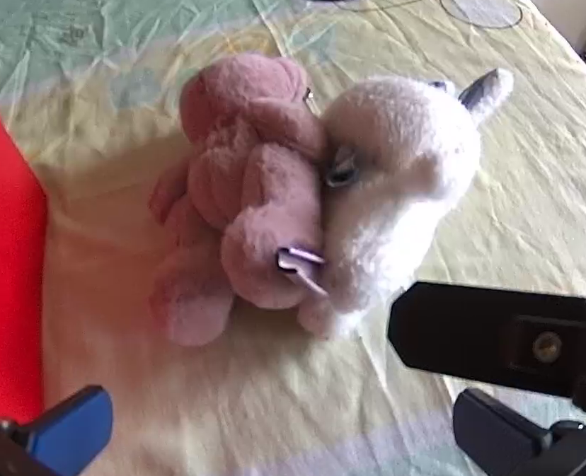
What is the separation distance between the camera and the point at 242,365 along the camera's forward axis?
23.7cm

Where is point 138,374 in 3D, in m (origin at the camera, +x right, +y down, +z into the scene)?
(-0.074, 0.065, 0.238)

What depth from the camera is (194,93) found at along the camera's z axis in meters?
0.261

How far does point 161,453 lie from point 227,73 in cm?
18.4

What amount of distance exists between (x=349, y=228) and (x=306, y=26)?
9.02 inches

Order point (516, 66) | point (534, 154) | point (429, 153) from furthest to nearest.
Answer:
1. point (516, 66)
2. point (534, 154)
3. point (429, 153)

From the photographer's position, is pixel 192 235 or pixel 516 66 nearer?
pixel 192 235

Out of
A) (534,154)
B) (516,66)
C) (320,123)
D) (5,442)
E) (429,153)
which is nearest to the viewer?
(5,442)

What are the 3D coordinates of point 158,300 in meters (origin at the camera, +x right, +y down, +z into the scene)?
(-0.056, 0.026, 0.215)

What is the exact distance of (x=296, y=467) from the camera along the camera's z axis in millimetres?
210

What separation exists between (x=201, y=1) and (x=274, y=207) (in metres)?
0.282

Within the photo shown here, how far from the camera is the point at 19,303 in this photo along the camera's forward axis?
0.236 meters

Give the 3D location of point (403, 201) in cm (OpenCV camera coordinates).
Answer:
(4.3, -1.4, 20.3)

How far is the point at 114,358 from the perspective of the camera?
0.243 metres

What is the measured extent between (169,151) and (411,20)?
206 mm

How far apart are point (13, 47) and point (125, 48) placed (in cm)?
12.8

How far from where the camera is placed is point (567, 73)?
1.076 ft

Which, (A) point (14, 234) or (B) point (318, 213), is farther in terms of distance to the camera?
(A) point (14, 234)

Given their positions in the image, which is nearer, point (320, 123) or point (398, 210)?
point (398, 210)

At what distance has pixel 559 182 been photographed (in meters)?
0.279

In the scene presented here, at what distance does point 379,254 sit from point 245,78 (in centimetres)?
12.0

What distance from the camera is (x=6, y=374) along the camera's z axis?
0.675 feet

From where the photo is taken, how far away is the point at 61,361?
9.60 inches
